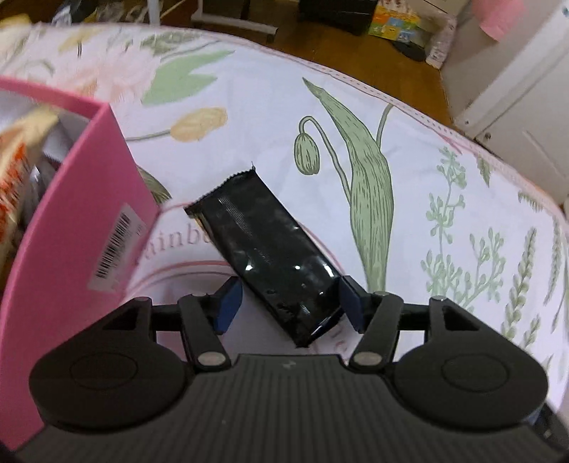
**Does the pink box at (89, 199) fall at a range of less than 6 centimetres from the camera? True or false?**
False.

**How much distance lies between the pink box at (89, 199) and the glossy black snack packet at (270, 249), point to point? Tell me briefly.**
approx 10.6 centimetres

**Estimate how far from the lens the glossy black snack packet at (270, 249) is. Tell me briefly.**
16.0 centimetres, roughly.

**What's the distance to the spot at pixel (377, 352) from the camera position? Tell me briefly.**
Somewhere near 6.1 centimetres.

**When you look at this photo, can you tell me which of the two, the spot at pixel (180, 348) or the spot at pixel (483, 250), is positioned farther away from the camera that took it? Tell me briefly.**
the spot at pixel (483, 250)

